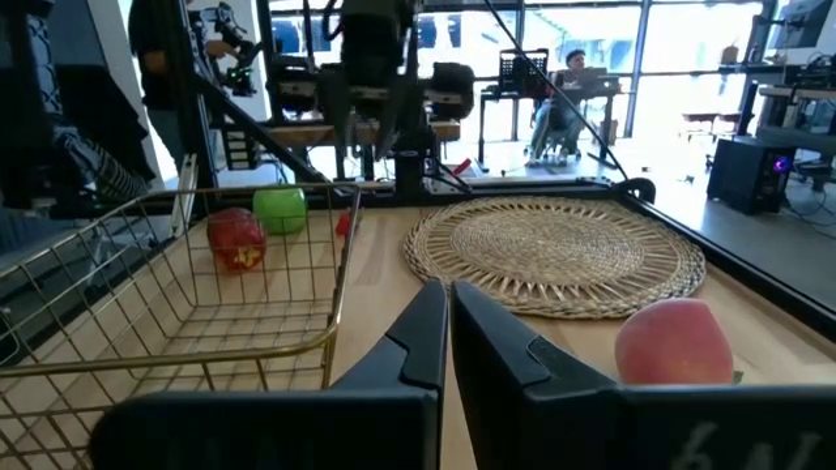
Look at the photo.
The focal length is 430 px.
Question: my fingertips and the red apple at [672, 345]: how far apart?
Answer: approximately 24.0cm

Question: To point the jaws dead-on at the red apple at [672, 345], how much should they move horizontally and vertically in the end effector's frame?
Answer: right 16.1cm, down 10.8cm

